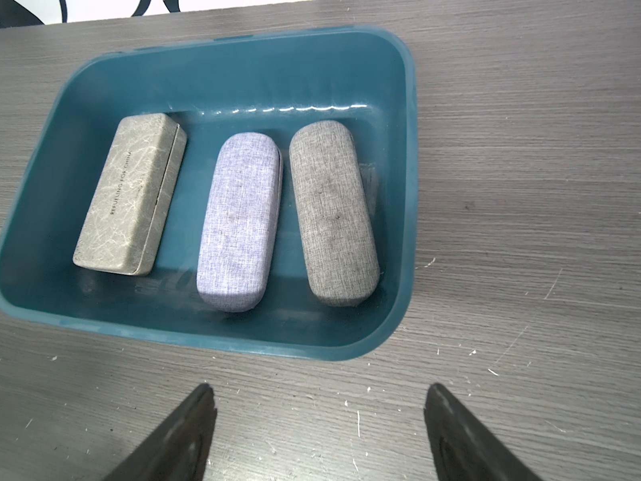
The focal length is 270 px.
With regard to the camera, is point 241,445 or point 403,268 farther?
point 241,445

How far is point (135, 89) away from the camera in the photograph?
0.302 metres

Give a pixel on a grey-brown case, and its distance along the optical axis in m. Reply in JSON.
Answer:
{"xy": [333, 213], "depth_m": 0.212}

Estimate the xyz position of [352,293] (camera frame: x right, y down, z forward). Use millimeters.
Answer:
(24, 37, 199)

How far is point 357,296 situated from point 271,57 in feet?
0.706

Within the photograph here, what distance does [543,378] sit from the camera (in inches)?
7.46

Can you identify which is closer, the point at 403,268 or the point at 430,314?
the point at 403,268

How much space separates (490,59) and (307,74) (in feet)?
0.619

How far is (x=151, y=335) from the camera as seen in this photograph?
189 millimetres

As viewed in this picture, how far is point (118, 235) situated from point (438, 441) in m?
0.281

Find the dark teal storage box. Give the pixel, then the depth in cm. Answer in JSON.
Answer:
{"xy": [410, 166], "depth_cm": 17.6}

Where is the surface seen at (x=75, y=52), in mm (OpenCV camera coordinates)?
(-398, -286, 452)

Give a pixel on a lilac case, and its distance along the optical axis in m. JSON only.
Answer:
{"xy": [238, 220], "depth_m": 0.231}

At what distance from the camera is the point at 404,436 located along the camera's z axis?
20.1 cm

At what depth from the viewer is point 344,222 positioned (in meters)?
0.208

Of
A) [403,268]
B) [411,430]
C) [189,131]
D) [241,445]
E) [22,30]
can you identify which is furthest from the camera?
[22,30]

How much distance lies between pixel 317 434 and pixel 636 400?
22.4 centimetres

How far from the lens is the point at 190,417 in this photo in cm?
8.0

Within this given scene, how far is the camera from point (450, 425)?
0.079 meters

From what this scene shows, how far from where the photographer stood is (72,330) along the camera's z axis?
0.982 feet

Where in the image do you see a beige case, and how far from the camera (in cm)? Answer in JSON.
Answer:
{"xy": [131, 196], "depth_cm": 25.6}
